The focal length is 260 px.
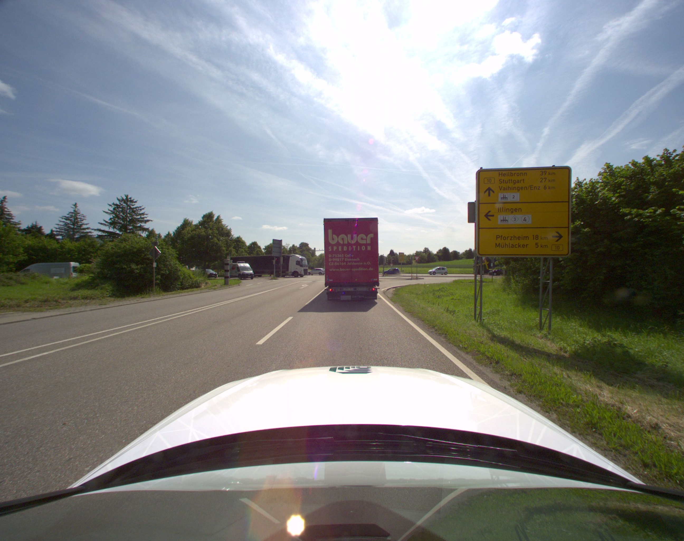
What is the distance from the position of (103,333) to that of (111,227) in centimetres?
6424

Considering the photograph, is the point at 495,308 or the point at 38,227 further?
the point at 38,227

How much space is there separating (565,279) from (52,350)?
13.9 metres

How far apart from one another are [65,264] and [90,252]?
6.08 metres

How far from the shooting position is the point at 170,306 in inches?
437

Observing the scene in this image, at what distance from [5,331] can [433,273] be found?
169 feet

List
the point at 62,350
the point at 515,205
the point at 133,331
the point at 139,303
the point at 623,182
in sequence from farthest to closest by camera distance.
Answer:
the point at 139,303 → the point at 623,182 → the point at 515,205 → the point at 133,331 → the point at 62,350

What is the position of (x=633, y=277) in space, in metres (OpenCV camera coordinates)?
(8.07, 0.23, 7.21)

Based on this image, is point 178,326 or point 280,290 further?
point 280,290

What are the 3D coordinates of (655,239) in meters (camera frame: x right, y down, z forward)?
(8.92, -0.85, 7.41)

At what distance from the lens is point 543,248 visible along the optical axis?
23.7 feet

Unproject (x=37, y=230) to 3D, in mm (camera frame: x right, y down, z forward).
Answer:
(-59014, -7209, 48903)

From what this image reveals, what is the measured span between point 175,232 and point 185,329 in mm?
39007

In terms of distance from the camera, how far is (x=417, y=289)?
20.7 metres

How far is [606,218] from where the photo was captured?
26.8 ft

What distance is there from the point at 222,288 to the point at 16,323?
12713 mm

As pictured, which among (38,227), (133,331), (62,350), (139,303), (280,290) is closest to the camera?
(62,350)

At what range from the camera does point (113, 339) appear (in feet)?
18.9

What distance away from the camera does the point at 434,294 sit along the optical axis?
53.8ft

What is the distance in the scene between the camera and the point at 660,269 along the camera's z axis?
686 cm

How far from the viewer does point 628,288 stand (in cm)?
747

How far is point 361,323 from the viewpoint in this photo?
7.21 meters

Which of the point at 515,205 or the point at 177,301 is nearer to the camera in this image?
the point at 515,205
